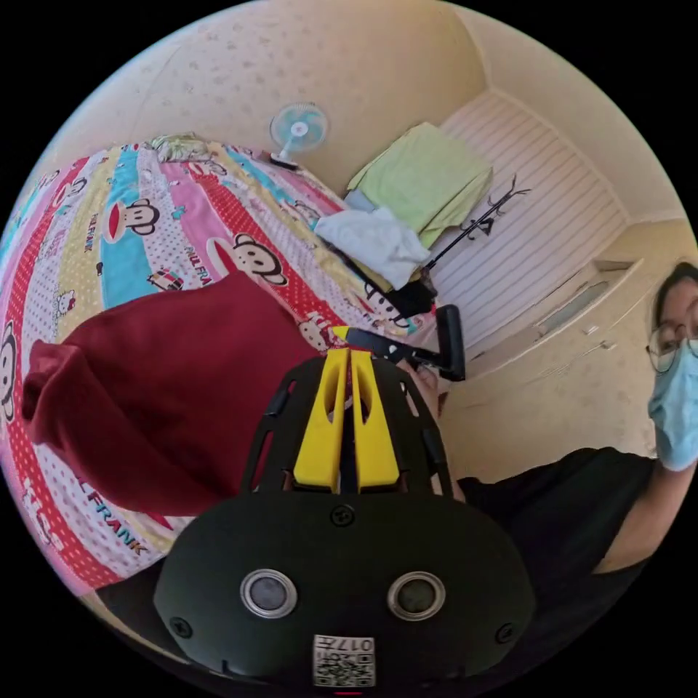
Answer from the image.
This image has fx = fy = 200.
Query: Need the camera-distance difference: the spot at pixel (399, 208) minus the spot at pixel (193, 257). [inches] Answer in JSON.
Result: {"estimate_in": 51.5}
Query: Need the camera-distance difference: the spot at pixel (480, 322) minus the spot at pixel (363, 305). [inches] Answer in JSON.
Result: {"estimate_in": 60.8}
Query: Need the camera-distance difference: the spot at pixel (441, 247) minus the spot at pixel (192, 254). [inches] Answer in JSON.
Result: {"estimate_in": 62.0}
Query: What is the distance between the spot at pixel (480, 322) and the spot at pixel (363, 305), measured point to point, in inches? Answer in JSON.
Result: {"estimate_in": 85.6}
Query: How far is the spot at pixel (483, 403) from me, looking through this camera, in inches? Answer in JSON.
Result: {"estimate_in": 46.0}
